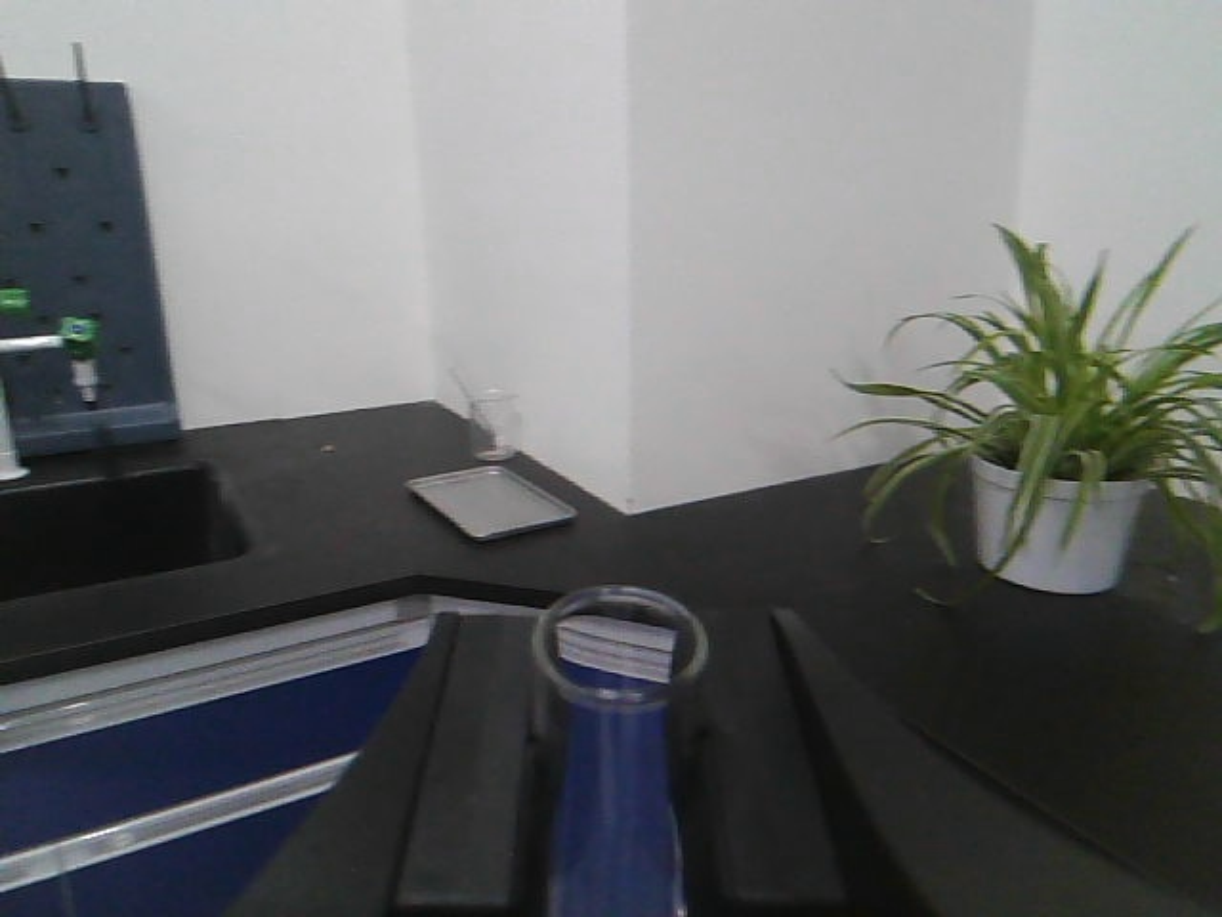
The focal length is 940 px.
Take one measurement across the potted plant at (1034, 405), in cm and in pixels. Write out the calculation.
True size ≈ 37.5 cm
Edge pixels: (1034, 245), (1034, 587)
Size in pixels = 587 − 245 = 342 px
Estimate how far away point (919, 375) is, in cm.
144.6
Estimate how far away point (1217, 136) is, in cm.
121.4
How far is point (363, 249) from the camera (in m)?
1.69
